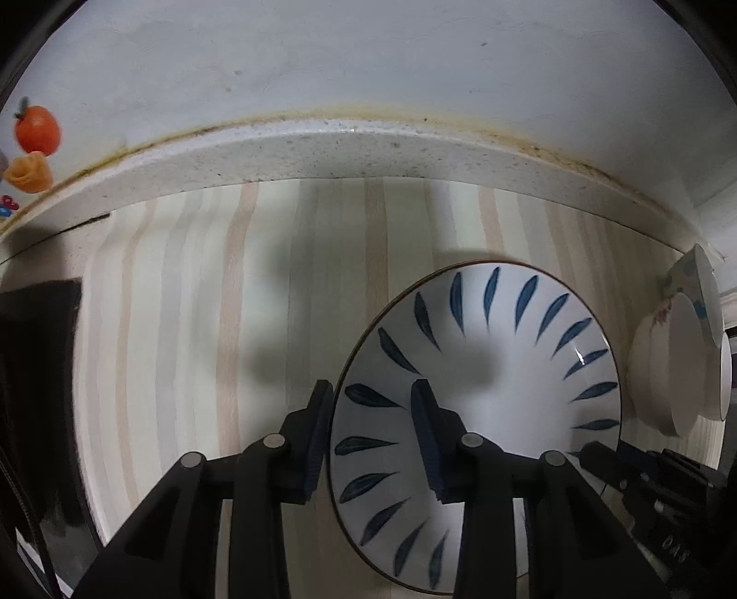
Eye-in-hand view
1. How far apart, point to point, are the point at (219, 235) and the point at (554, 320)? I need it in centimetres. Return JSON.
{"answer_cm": 21.2}
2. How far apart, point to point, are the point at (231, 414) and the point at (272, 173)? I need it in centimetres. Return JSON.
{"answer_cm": 15.0}
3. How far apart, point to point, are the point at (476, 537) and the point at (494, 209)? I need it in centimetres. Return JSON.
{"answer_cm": 18.6}
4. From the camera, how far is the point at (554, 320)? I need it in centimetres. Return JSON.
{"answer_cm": 14.4}
